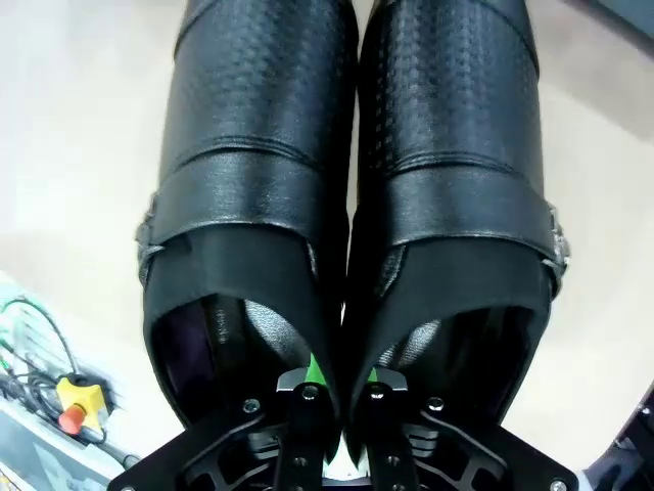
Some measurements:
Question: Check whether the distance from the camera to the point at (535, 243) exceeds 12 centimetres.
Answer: No.

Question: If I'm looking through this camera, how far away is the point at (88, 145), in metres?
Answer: It's 0.279 metres away.

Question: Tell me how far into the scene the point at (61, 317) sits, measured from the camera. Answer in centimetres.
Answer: Maybe 51.0 centimetres.

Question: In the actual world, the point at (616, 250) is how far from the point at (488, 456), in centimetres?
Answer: Around 26.6 centimetres, point to point.

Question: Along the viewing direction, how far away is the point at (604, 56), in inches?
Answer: Estimated at 8.1 inches.

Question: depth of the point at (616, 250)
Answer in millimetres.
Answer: Looks like 245 millimetres.

